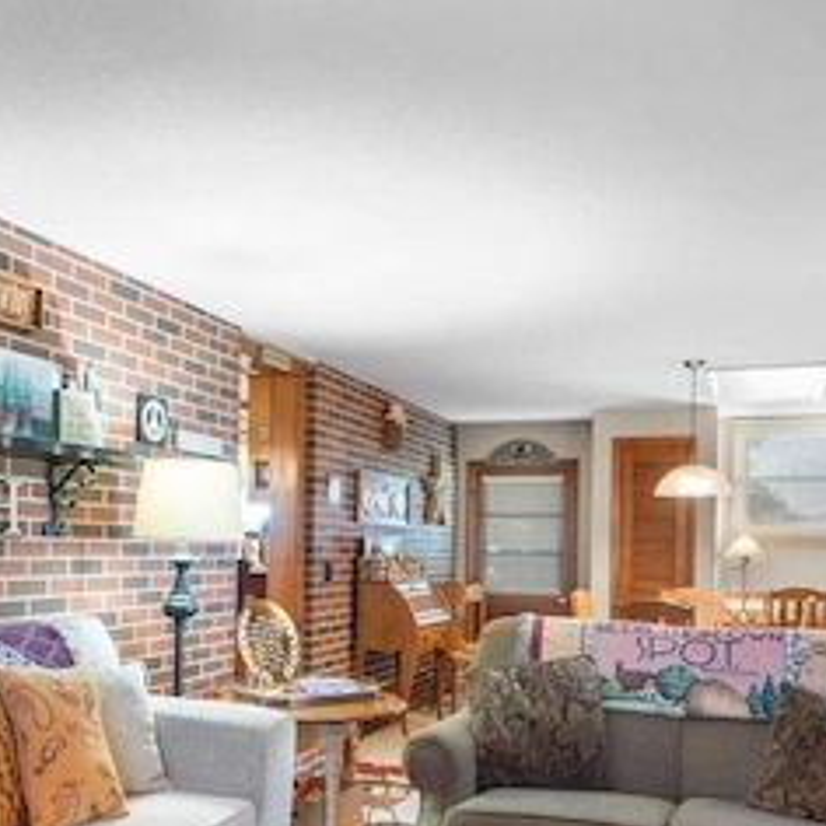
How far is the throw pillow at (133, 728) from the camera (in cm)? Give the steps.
Endpoints: (115, 662), (151, 792)
True span ≈ 37.7 cm
Span in the image = √((151 − 115)² + (792 − 662)²) = 135 px
Focal length ≈ 1020 px
Distance from the camera = focal length × true span ÷ span in the image = 1020 × 37.7 ÷ 135 = 284.8 cm
